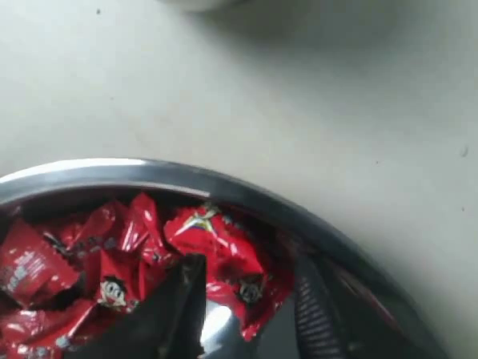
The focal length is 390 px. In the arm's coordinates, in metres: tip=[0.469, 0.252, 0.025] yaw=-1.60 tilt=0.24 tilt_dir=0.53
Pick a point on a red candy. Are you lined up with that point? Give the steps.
Red candy: at (34, 272)
Spot straight below the gripper: (258, 262)
Gap right in the picture ~ -0.082 m
Gap up in the picture ~ -0.009 m
Picture right, in the arm's axes = (cos(yaw), sin(yaw)) = (cos(-1.60), sin(-1.60)) = (-0.029, -1.000)
Picture up, in the arm's axes = (-sin(yaw), cos(yaw)) = (1.000, -0.029)
Move = gap right * picture right + gap up * picture up = -0.082 * (-0.029, -1.000) + (-0.009) * (1.000, -0.029) = (-0.007, 0.082) m
New position = tip + move = (0.469, 0.252) + (-0.007, 0.082) = (0.462, 0.334) m
Distance to move = sqrt((-0.007)**2 + 0.082**2) = 0.082 m
Lined up (within 0.02 m)? 0.082 >= 0.02, so no
